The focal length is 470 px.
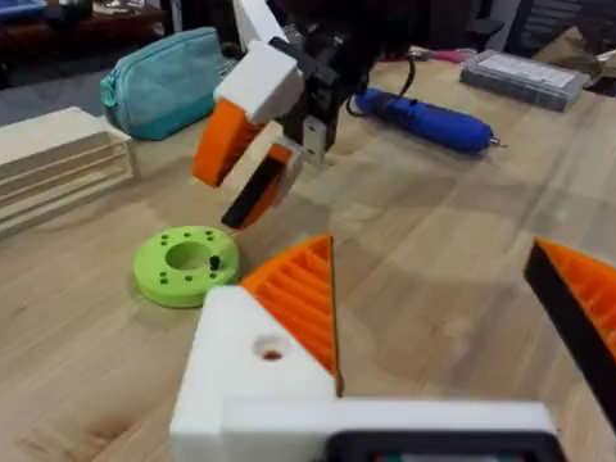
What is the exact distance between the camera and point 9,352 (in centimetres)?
33.9

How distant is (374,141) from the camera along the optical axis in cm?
63.3

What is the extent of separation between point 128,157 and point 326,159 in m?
0.229

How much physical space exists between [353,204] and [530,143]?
31.9 centimetres

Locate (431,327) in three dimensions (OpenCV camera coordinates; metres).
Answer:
(0.100, 0.078, 0.374)

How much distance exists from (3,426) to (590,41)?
5.518 ft

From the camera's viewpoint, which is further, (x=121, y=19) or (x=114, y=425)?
(x=121, y=19)

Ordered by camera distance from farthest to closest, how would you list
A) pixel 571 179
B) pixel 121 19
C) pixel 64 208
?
1. pixel 121 19
2. pixel 571 179
3. pixel 64 208

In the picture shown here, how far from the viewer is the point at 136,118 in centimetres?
57.8

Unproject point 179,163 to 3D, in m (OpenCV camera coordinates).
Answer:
(-0.153, -0.080, 0.561)

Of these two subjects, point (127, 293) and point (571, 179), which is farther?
point (571, 179)

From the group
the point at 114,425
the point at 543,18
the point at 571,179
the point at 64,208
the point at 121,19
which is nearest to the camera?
the point at 114,425

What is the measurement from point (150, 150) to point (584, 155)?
1.887 feet

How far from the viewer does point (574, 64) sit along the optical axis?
4.324ft

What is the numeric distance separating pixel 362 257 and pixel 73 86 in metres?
1.362

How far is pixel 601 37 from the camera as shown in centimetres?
140.3

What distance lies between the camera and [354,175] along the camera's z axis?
21.99 inches

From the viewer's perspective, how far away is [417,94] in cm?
78.3

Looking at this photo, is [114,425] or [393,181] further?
[393,181]

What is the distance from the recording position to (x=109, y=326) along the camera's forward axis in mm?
361

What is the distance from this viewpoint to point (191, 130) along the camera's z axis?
63.4 cm

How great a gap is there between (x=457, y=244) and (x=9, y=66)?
1435 mm

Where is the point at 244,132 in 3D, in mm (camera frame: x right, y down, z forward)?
(-44, -68, 325)
